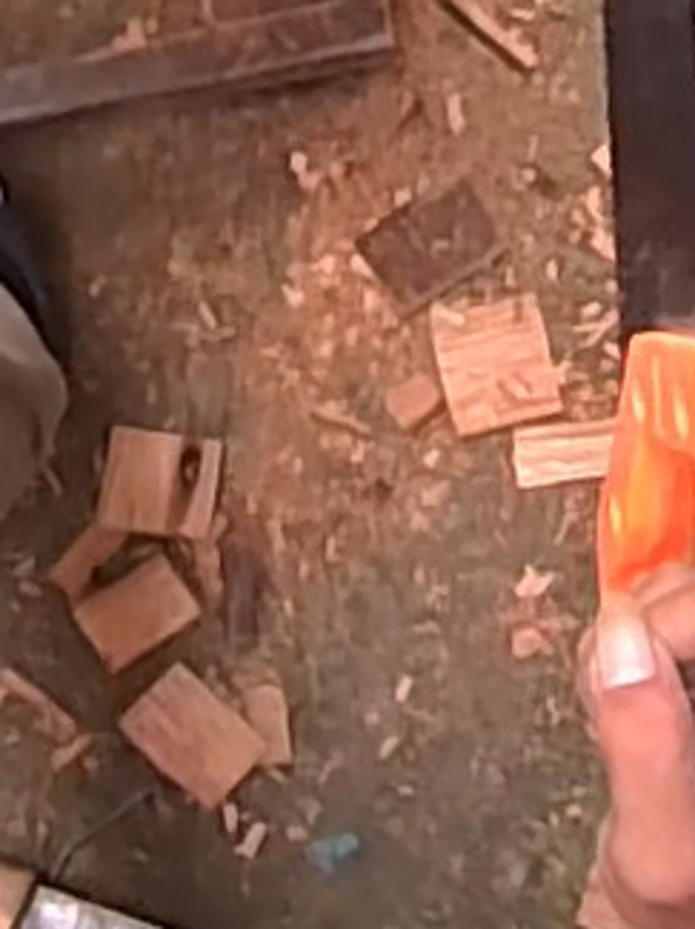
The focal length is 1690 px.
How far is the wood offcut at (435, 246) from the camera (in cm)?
80.1
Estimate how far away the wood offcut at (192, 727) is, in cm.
81.3
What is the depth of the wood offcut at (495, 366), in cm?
80.1
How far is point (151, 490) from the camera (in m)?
0.800
